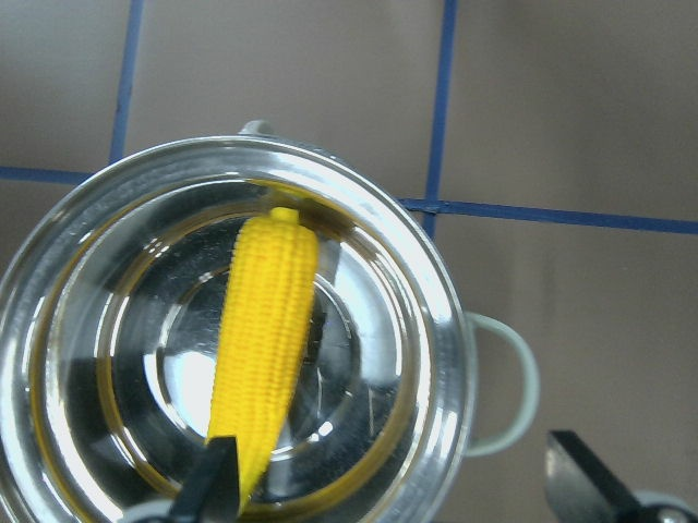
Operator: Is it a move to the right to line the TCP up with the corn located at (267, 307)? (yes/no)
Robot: No.
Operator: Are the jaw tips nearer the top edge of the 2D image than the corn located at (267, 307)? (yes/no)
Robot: No.
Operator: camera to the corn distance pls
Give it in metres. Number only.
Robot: 0.28
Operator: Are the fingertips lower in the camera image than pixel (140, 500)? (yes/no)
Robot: No.
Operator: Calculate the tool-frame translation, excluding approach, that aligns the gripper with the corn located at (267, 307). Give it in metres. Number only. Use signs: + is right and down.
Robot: -0.06, -0.02
